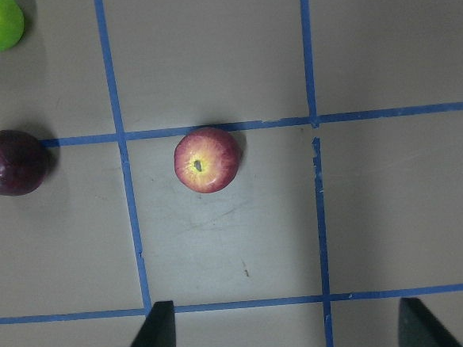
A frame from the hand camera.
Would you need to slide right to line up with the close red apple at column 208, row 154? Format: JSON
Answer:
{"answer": false}
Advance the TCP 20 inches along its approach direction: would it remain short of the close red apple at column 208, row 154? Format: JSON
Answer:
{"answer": false}
